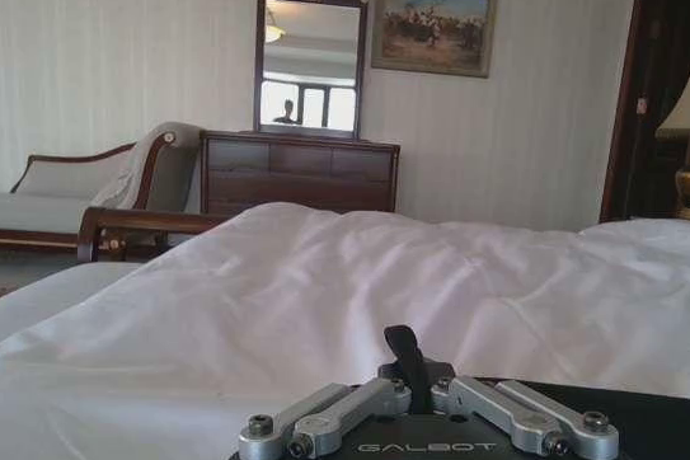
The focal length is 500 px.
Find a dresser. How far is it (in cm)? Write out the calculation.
Pixel: (250, 168)
Endpoints: (201, 172), (395, 178)
Size in the image = sqrt((395 - 201)**2 + (178 - 172)**2) = 194 px
Physical size ~ 113.9 cm
Depth = focal length * physical size / size in the image = 500 * 113.9 / 194 = 293.6 cm
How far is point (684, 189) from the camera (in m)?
2.366
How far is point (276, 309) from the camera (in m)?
0.531
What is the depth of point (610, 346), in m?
0.522
